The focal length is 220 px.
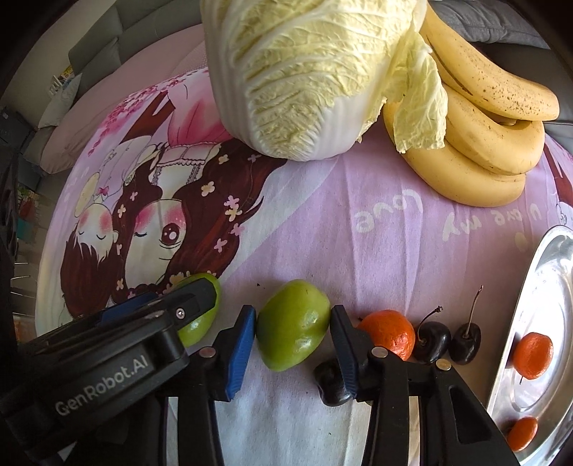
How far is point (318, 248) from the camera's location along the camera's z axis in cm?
14.0

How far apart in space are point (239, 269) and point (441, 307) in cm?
13.9

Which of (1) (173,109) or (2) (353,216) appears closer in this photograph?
(2) (353,216)

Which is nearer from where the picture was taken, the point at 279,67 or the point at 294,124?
the point at 279,67

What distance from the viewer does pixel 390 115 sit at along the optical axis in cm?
11.3

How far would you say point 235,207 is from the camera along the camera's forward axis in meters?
0.160

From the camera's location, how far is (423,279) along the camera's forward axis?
4.87 inches

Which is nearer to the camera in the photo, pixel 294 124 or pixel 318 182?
pixel 294 124

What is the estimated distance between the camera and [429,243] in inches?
5.05

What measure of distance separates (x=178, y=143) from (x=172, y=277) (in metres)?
0.139

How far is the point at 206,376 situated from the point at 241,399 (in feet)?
0.277

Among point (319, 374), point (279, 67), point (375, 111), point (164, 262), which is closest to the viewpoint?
point (279, 67)

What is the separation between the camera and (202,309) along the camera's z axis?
111mm

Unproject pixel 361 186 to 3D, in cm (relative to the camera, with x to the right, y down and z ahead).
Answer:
(4.9, -4.5, 14.4)

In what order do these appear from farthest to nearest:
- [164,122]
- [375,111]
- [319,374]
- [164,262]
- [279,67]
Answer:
[164,122], [164,262], [319,374], [375,111], [279,67]

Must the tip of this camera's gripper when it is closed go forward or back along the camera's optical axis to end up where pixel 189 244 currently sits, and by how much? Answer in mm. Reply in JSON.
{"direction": "forward", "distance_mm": 30}

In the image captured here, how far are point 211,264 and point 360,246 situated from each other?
0.104 m

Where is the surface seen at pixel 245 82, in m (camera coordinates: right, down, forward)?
(-0.021, -0.077, 0.076)

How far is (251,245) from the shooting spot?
0.488ft

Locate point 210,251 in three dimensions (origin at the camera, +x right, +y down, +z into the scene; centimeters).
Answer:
(-5.9, 0.0, 15.5)

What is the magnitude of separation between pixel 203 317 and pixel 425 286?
0.468 feet

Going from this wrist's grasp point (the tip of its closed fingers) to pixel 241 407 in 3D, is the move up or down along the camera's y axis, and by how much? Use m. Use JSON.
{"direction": "down", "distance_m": 0.071}

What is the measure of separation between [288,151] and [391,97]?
0.075m

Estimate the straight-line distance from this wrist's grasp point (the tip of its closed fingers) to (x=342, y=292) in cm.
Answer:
3.3

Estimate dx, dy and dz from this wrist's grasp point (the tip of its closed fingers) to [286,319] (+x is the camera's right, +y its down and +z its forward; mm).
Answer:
(-3, -3, -23)

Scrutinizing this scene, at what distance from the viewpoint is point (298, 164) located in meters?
0.160

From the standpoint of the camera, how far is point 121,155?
0.658ft
